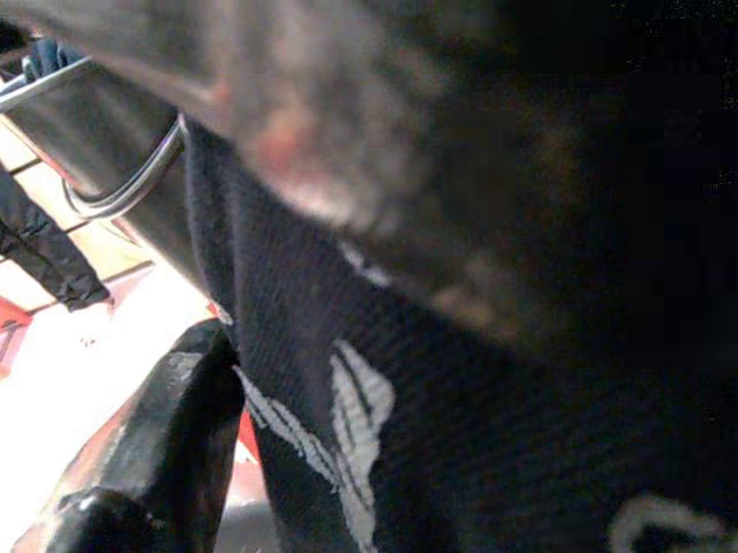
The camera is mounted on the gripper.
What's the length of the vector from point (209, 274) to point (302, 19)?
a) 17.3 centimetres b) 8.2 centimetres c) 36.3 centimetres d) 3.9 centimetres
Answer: d
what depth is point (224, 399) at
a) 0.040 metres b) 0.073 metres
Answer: b
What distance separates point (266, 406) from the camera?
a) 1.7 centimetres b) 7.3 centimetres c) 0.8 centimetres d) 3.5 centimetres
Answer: b
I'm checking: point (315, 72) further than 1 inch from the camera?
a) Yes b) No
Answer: a
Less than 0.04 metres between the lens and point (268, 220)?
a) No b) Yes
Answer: a
